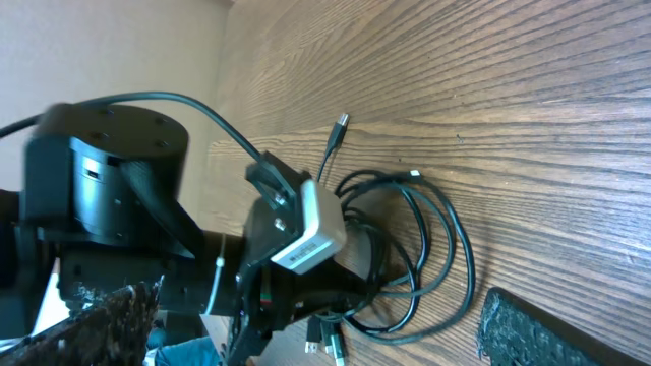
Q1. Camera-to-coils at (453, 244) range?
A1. Approximately 226 millimetres.

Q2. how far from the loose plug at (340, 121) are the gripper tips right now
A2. Looks like 281 millimetres.

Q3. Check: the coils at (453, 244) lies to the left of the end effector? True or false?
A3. false

